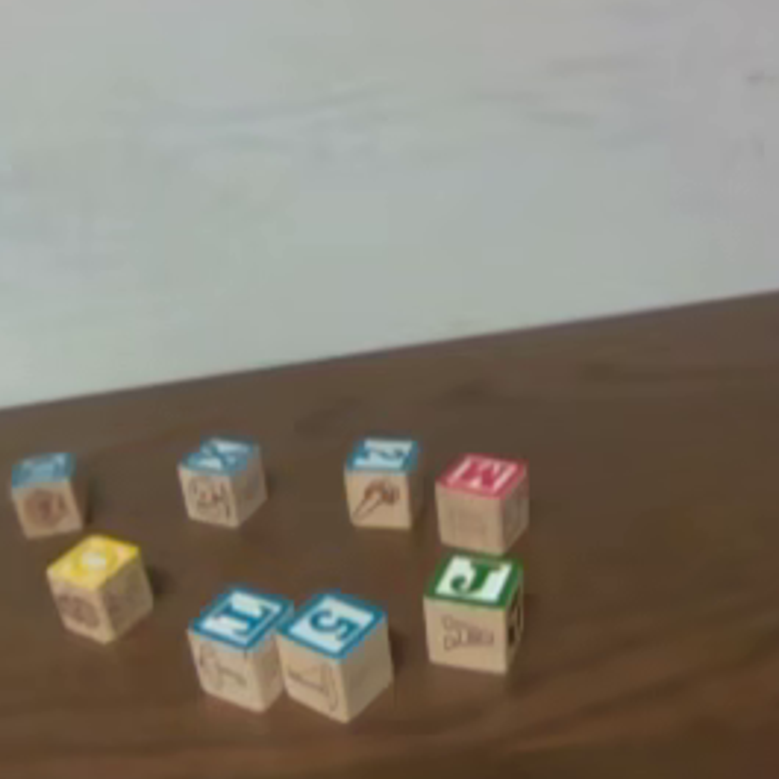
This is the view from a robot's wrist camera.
### After releasing the green block at (474, 580), which way in the camera image should the wrist move to get to the yellow-topped cube at (101, 583), left or right?
left

### With pixel x increasing to the right, is the image centre's x minus the yellow-topped cube at (101, 583)'s x-coordinate positive or negative?
positive

